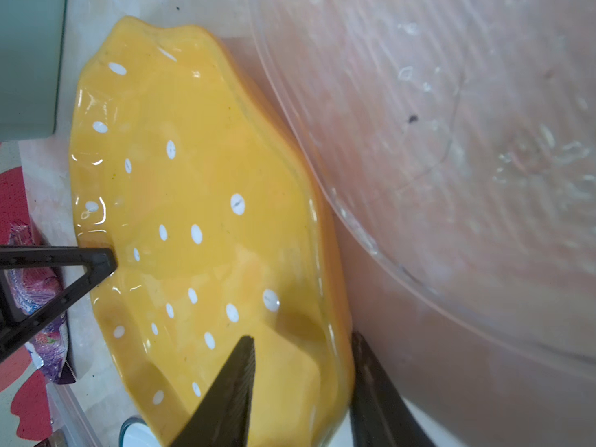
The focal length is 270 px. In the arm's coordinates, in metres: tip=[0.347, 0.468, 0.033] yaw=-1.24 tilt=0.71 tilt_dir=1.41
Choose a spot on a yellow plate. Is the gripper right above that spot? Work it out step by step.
Yellow plate: at (195, 190)
Going straight down, the gripper lands at: (303, 342)
Gap right in the picture ≈ -0.056 m
Gap up in the picture ≈ 0.048 m
Picture right, in the arm's axes = (cos(yaw), sin(yaw)) = (cos(-1.24), sin(-1.24)) = (0.325, -0.946)
Picture up, in the arm's axes = (-sin(yaw), cos(yaw)) = (0.946, 0.325)
Move = gap right × picture right + gap up × picture up = -0.056 × (0.325, -0.946) + 0.048 × (0.946, 0.325) = (0.027, 0.069) m
New position = tip + move = (0.347, 0.468) + (0.027, 0.069) = (0.374, 0.537) m
Distance to move = √(0.027² + 0.069²) = 0.074 m
Lined up (within 0.02 m)? 0.074 ≥ 0.02, so no
